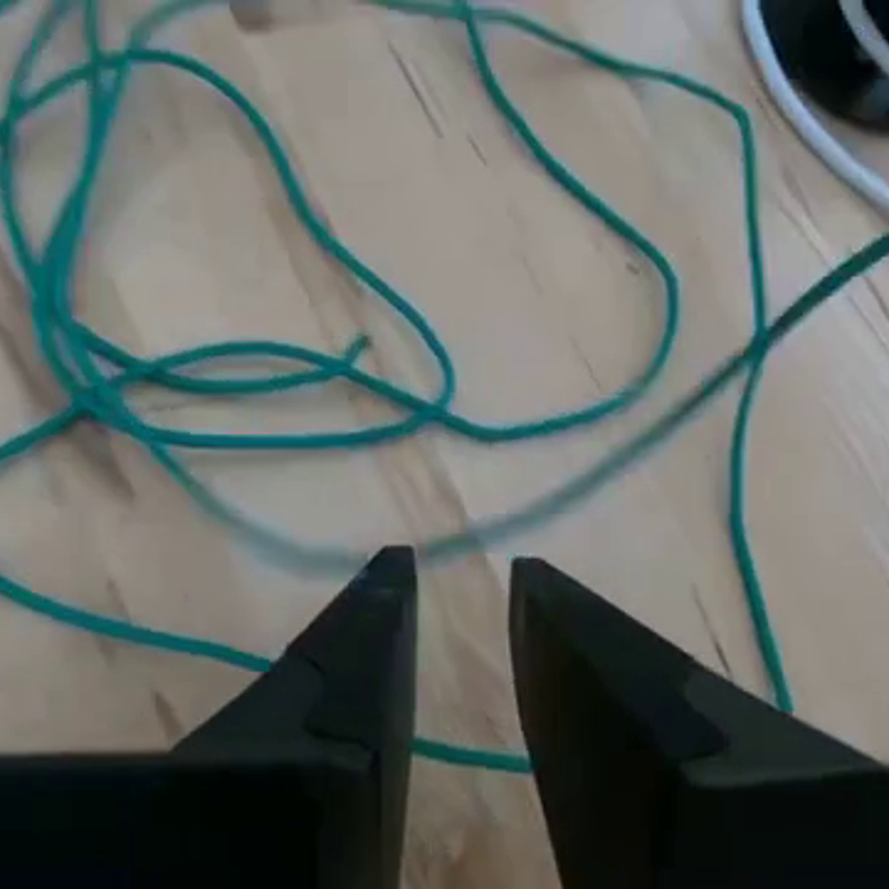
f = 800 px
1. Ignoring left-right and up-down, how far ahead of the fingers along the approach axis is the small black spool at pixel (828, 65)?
5.6 inches
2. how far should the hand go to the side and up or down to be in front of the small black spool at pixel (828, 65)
4.2 inches to the right and 3.1 inches up
